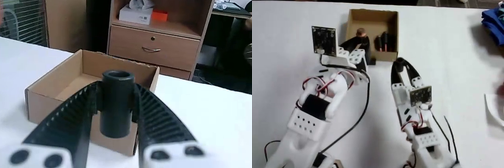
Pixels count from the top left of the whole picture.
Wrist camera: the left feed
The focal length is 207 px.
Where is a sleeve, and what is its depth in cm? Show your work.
Pixel: (118, 103)
Edge pixels: (115, 138), (119, 70)
Apparent size = sqrt((119 - 115)^2 + (138 - 70)^2) = 68 px
Real size: about 4.3 cm
Distance from the camera = focal length * real size / apparent size = 207 * 4.3 / 68 = 13.1 cm
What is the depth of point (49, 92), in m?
0.32
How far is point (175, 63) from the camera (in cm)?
120.0
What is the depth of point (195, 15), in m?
1.33
